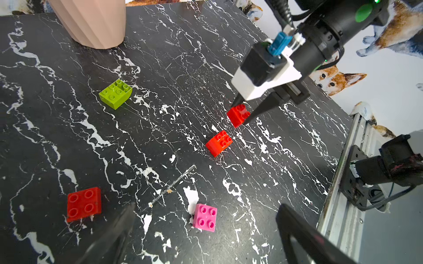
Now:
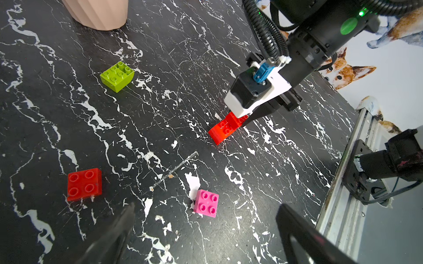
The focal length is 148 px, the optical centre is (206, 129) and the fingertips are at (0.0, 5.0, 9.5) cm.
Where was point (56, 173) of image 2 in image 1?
[56, 194]
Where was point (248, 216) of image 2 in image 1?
[247, 228]
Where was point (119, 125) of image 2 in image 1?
[118, 141]
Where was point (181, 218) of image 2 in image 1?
[181, 233]
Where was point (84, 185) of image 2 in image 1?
[84, 205]
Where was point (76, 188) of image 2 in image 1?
[76, 208]
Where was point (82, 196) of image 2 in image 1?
[81, 217]
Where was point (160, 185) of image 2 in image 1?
[159, 200]
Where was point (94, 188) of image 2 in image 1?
[93, 207]
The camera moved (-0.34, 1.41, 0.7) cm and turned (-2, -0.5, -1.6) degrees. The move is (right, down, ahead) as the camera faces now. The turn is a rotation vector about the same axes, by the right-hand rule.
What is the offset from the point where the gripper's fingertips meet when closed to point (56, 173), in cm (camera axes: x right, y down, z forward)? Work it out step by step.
Match in image 1: (56, 194)
Lens distortion: small, but non-square pixels can throw off triangulation
Depth ~ 20.0 cm
Right of the camera ~ -20.3 cm
Down from the camera ~ 5.7 cm
Offset = (right, down, depth) - fingertips = (-20.3, 5.7, 20.0) - (0.0, 5.0, 9.5) = (-20.3, 0.7, 10.5) cm
If I closed now, would that point be between the fingertips? no
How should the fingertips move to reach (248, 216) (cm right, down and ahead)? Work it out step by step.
Match in image 1: (247, 228)
Lens distortion: small
Without the rotation = (247, 228) rotated by (2, 0.5, 1.6) degrees = (245, 222)
Disparity in y = 222 - 216 = 6 px, too small to triangulate
Depth ~ 26.3 cm
Right of the camera ~ 7.5 cm
Down from the camera ~ 14.6 cm
Offset = (right, down, depth) - fingertips = (7.5, 14.6, 26.3) - (0.0, 5.0, 9.5) = (7.5, 9.6, 16.8) cm
If I closed now, would that point be between the fingertips? no
